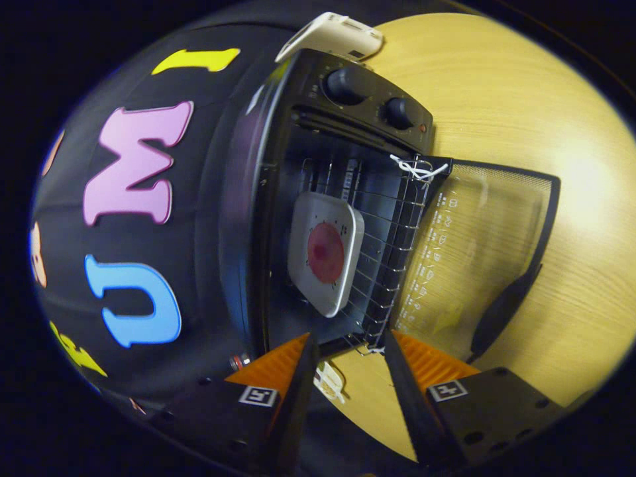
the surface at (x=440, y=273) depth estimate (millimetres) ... 196
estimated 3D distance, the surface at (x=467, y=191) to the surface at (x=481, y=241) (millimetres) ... 63
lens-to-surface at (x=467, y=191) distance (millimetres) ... 177
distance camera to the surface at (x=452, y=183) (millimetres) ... 190
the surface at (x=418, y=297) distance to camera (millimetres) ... 213
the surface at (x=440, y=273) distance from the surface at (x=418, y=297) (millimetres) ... 41
